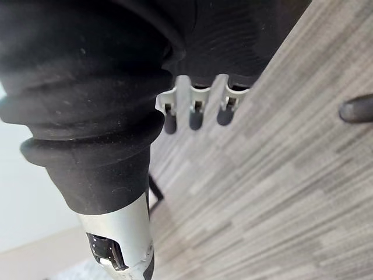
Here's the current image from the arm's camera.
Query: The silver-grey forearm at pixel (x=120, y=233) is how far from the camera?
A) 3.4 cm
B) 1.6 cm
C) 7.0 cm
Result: C
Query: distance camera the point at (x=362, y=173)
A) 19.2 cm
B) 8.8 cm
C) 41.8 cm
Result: C
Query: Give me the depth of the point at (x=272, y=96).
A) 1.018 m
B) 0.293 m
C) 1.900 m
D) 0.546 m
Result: D
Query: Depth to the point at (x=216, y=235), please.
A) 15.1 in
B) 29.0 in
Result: B
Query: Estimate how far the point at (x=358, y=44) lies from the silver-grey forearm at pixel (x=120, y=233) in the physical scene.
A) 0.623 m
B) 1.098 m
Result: A
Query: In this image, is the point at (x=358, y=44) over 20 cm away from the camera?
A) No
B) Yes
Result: B
